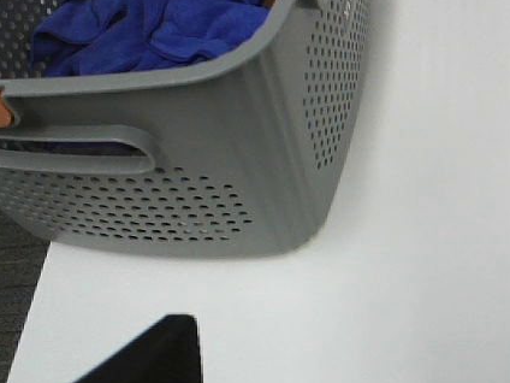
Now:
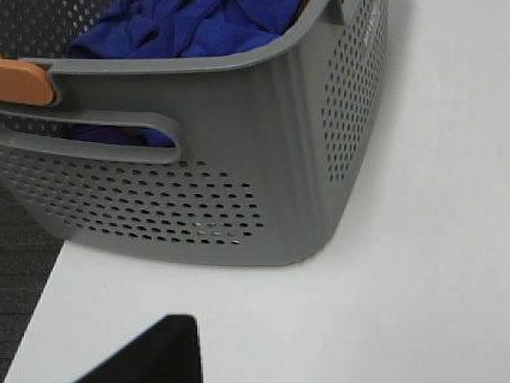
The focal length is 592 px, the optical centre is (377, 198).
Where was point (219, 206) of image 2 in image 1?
[203, 207]
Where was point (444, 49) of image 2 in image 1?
[432, 5]
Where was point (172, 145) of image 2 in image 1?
[145, 155]
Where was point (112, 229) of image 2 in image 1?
[96, 231]
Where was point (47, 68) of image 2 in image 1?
[0, 90]
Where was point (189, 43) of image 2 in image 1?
[160, 22]
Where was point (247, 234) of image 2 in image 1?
[235, 230]
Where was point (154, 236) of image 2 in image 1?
[140, 236]
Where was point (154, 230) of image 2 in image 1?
[139, 231]
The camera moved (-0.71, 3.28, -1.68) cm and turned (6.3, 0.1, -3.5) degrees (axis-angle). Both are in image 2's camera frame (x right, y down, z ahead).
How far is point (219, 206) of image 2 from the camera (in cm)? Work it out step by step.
Match in image 1: (203, 207)
Lens distortion: small
Corrected for the turn = (203, 207) rotated by (-6.3, -0.1, 3.5) degrees = (198, 262)
Parallax in y = 262 - 206 = 56 px
Pixels from centre = 262 - 198 = 64 px
Depth = (focal length * move down - pixels from centre * move ahead) / parallax = (592 * 3.28 - 64 * (-1.68)) / 56 = (1941.76 - (-107.52)) / 56 = 2049.28 / 56 = 36.6 cm
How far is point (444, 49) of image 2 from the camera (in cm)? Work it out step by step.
Match in image 1: (432, 5)
Lens distortion: small
Corrected for the turn = (432, 5) rotated by (-6.3, -0.1, 3.5) degrees = (439, 78)
Parallax in y = 78 - 49 = 29 px
Pixels from centre = 78 - 198 = -120 px
Depth = (focal length * move down - pixels from centre * move ahead) / parallax = (592 * 3.28 - (-120) * (-1.68)) / 29 = (1941.76 - 201.6) / 29 = 1740.16 / 29 = 60.0 cm
